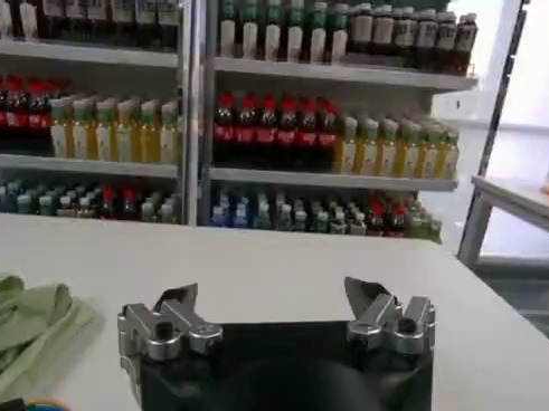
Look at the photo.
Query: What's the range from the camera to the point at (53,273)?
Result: 42.3 centimetres
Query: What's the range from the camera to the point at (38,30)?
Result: 116.3 centimetres
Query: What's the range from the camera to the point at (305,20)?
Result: 122.5 centimetres
